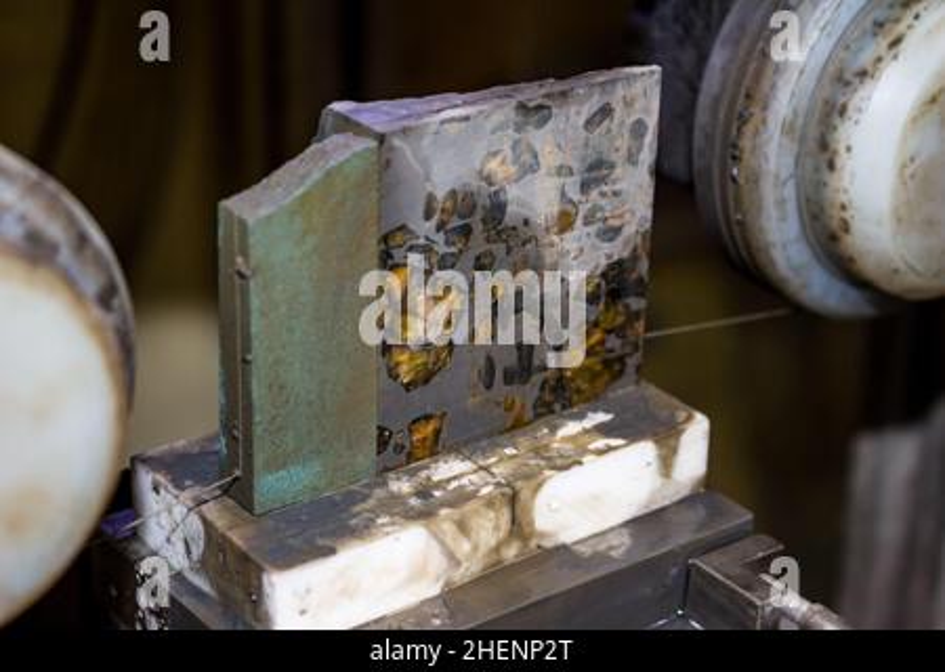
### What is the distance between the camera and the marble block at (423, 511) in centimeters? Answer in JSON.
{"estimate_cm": 78.5}

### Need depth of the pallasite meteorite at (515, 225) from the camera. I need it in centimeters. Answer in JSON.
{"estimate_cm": 79.9}

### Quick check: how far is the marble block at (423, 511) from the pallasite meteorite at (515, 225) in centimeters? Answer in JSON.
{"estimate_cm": 9.5}

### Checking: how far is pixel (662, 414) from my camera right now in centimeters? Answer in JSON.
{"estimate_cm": 84.7}

